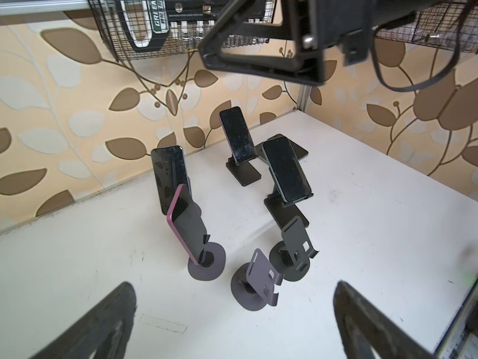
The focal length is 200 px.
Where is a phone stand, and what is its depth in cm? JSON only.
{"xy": [256, 278], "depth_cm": 34.3}
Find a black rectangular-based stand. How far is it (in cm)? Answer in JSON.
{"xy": [244, 172], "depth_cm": 63.2}
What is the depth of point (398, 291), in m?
0.391
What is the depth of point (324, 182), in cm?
59.8
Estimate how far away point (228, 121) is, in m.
0.565
